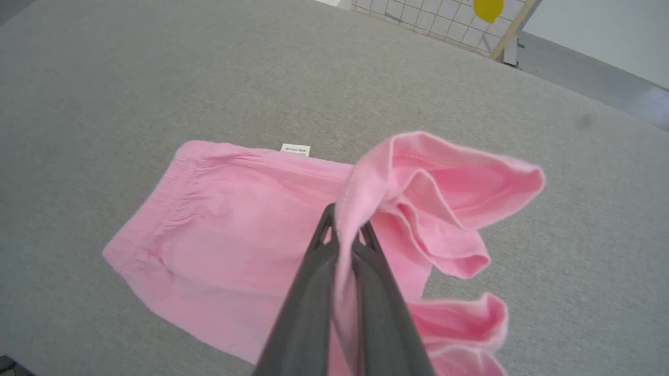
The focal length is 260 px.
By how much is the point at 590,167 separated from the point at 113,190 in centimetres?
45.8

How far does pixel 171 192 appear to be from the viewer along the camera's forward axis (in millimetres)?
208

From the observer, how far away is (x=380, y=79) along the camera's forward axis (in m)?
0.28

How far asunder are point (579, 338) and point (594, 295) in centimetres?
4.0

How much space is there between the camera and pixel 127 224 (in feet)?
0.65

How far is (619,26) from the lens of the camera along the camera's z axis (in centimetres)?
69.1

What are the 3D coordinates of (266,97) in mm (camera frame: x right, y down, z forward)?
(-69, -91, 260)

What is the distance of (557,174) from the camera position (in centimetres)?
24.9

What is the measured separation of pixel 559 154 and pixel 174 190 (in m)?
0.37

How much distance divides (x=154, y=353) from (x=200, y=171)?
13.9cm

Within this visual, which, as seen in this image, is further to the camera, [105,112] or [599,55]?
[599,55]

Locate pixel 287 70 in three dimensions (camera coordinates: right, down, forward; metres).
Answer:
(-0.052, -0.127, 0.279)

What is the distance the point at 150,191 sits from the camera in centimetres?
21.6

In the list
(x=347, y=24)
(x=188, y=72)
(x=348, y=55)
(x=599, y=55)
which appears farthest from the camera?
(x=599, y=55)

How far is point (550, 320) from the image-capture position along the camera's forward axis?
0.19 m

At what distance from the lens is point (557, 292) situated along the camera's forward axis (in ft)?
0.66

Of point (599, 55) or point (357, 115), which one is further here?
point (599, 55)

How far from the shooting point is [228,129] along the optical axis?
0.24 meters

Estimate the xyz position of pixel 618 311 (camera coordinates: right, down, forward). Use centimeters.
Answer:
(23.2, 10.3, 19.8)

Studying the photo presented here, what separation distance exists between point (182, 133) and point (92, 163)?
8.2 centimetres

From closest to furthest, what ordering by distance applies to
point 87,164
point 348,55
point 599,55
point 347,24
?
point 87,164, point 348,55, point 347,24, point 599,55

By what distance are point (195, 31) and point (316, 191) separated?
0.25 metres

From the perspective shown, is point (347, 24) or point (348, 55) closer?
point (348, 55)
